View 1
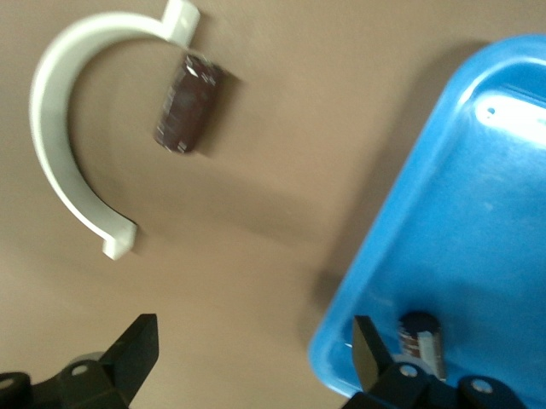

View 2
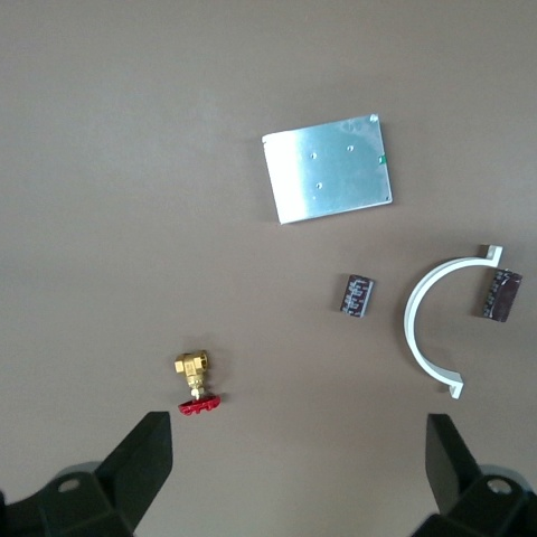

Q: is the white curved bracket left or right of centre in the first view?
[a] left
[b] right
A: a
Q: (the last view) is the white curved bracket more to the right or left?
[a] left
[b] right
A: b
